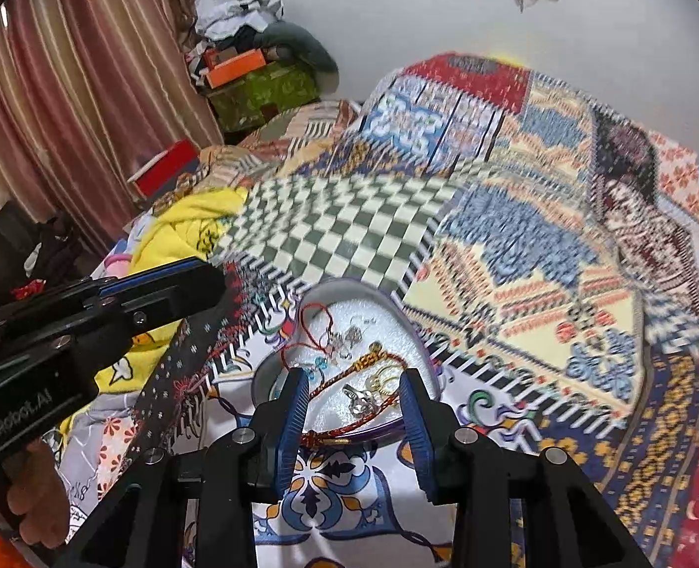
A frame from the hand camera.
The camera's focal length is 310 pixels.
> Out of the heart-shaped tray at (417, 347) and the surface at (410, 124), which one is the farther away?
Farther: the surface at (410, 124)
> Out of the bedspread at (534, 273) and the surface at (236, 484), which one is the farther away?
Farther: the bedspread at (534, 273)
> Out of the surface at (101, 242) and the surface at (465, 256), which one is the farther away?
Farther: the surface at (101, 242)
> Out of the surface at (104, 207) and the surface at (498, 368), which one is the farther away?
Farther: the surface at (104, 207)
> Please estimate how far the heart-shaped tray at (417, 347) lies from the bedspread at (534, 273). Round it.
My estimate is 10 cm.
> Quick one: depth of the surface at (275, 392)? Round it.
16 cm from the camera.
